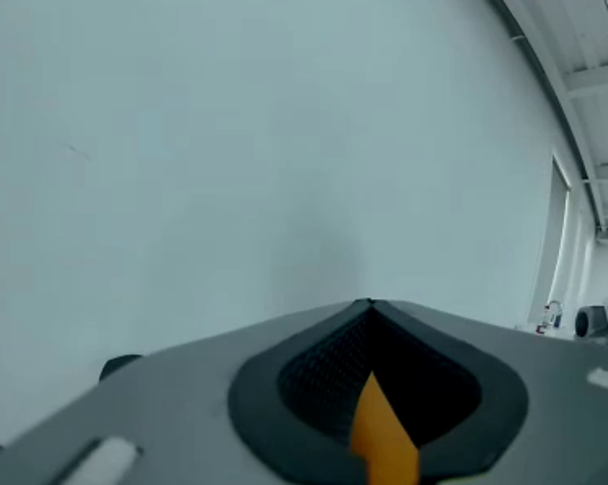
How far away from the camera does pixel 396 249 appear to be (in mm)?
710

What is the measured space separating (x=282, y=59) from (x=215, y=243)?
446 mm

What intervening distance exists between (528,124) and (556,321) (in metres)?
1.681

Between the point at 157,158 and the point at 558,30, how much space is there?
2.206 m

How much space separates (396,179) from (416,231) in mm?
189

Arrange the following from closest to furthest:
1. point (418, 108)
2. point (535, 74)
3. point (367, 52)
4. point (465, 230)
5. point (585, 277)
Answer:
1. point (367, 52)
2. point (418, 108)
3. point (465, 230)
4. point (535, 74)
5. point (585, 277)

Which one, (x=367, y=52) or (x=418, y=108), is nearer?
(x=367, y=52)

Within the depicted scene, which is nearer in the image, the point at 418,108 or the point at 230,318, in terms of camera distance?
the point at 230,318

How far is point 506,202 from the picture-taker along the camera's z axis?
0.936m

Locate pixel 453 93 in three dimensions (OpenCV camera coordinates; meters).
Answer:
(0.555, -0.559, 0.695)

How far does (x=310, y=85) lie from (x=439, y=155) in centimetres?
50.3

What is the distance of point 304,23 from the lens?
47.6cm

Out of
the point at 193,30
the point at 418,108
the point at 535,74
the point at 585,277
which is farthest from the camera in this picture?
the point at 585,277

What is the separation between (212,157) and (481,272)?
1.111m

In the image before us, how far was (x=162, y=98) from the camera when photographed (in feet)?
1.412

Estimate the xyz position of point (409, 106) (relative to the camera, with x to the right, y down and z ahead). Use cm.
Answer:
(32.0, -42.4, 63.6)

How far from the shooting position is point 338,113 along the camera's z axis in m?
0.564

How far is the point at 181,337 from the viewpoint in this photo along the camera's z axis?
0.539 meters

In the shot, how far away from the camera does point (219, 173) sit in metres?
0.505

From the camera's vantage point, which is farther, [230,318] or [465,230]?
[465,230]

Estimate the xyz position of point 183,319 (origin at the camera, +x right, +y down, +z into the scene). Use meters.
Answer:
(-0.259, 0.169, 0.534)

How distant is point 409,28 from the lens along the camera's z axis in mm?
576

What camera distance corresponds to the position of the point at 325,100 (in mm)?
546
